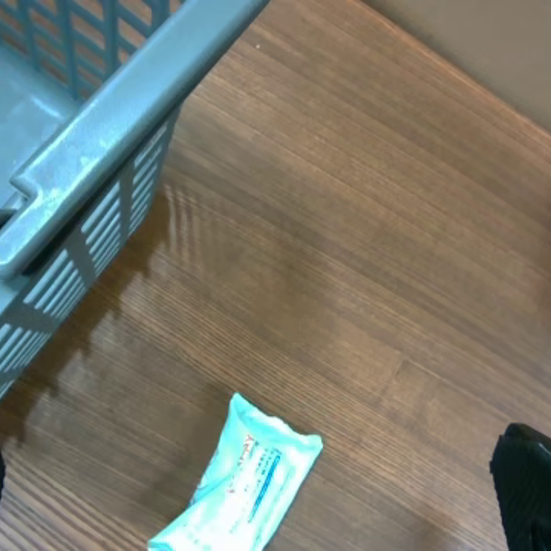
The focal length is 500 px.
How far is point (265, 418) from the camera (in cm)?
37.3
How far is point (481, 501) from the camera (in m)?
0.406
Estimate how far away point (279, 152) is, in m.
0.437
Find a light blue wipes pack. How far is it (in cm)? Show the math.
Pixel: (260, 464)
Edge pixels: (203, 475), (280, 519)
Apparent size = sqrt((280 - 203)^2 + (519 - 475)^2) = 89 px
Physical size: about 6.3 cm
Distance from the camera = focal length * physical size / apparent size = 500 * 6.3 / 89 = 35.4 cm
